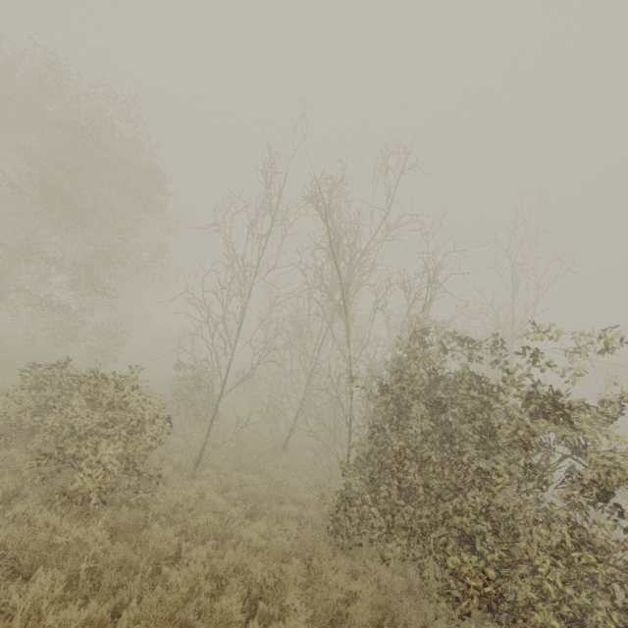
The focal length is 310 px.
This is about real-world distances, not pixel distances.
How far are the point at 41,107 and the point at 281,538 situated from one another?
19920 mm

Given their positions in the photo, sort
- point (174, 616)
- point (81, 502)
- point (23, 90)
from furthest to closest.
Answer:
point (23, 90), point (81, 502), point (174, 616)

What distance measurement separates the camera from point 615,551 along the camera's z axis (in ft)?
17.7

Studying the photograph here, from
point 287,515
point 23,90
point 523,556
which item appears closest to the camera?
point 523,556

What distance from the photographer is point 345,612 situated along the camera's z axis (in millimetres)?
5617

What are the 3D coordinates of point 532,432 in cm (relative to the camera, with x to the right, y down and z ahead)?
(385, 208, 554)

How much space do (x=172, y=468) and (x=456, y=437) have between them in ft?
24.4

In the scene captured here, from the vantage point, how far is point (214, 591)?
5.18m

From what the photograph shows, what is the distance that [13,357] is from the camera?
14.0 metres

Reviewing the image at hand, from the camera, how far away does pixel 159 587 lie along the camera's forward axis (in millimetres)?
5008

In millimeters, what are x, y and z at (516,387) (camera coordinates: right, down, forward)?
(3549, 1280, 5500)

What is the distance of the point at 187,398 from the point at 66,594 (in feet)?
36.5

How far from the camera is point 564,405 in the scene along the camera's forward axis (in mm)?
4809

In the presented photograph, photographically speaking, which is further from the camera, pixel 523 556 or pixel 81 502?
pixel 81 502

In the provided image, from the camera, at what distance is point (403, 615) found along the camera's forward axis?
20.4 ft

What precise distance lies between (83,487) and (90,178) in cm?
1537

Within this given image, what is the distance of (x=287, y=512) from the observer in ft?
28.3

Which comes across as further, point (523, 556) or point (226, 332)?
point (226, 332)

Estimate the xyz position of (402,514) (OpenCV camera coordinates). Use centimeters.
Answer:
(180, 407, 636)

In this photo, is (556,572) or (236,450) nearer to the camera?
(556,572)

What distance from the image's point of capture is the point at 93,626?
4270 millimetres

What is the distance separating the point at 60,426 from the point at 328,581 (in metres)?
6.61
